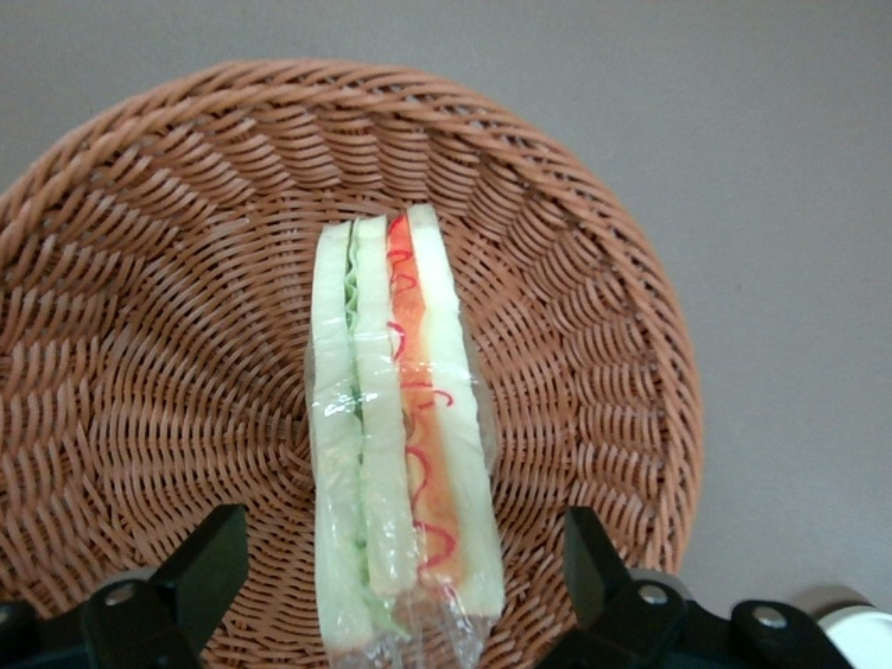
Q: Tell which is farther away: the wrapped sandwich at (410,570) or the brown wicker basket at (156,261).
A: That's the brown wicker basket.
